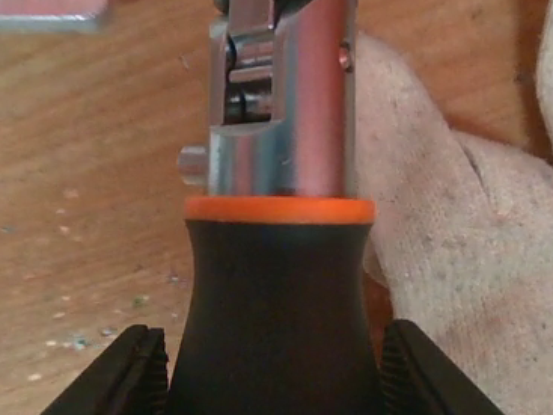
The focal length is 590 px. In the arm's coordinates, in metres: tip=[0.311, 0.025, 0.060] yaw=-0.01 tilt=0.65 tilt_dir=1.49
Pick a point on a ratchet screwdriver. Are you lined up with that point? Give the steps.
Ratchet screwdriver: pixel (281, 136)
Where the gripper would land, going straight down: (274, 351)
Gap right in the picture ≈ 0.000 m
Gap up in the picture ≈ 0.029 m
Picture right, in the arm's axes = (cos(yaw), sin(yaw)) = (cos(-0.01), sin(-0.01)) = (1.000, -0.010)
Picture up, in the arm's axes = (-sin(yaw), cos(yaw)) = (0.010, 1.000)
Move = gap right × picture right + gap up × picture up = 0.000 × (1.000, -0.010) + 0.029 × (0.010, 1.000) = (0.000, 0.029) m
Target = tip + move = (0.311, 0.025) + (0.000, 0.029) = (0.311, 0.054) m
Length of the move = √(0.000² + 0.029²) = 0.029 m
Lined up (within 0.02 m)? 0.029 ≥ 0.02, so no
